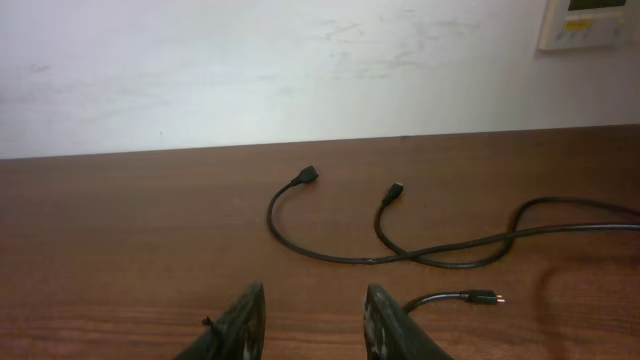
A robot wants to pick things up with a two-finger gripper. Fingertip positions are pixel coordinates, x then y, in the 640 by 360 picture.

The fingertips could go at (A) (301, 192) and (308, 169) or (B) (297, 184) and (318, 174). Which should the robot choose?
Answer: A

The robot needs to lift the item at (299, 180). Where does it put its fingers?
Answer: [[293, 175], [321, 185]]

